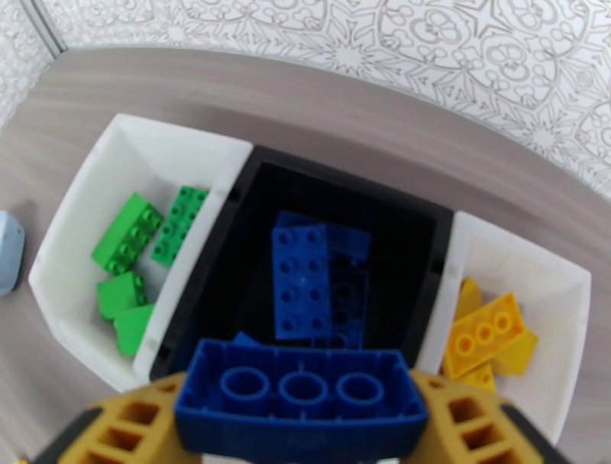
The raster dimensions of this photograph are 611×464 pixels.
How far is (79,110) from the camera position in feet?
1.026

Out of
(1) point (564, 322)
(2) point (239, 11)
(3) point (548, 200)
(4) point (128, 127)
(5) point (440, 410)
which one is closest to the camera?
(5) point (440, 410)

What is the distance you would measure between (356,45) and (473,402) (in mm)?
330

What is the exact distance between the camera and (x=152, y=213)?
226 mm

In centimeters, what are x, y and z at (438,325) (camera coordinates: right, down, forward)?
(6.5, 4.4, 14.1)

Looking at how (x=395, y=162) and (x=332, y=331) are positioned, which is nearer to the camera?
(x=332, y=331)

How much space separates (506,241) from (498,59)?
199mm

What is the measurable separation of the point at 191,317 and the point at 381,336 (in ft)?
0.385

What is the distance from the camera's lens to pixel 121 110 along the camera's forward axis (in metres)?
0.303

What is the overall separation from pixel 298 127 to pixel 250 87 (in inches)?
3.02

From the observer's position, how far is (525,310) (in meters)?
0.203

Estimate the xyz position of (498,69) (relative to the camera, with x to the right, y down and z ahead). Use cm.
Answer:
(19.1, -16.1, 23.4)

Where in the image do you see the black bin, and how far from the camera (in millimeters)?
(350,178), 168 millimeters

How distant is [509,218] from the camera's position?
24.2 centimetres

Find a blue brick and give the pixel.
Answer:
(302,401)

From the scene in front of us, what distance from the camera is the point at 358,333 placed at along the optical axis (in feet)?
0.624

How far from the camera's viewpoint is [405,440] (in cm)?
6.2

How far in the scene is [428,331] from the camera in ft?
0.460

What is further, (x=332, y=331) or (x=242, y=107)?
(x=242, y=107)
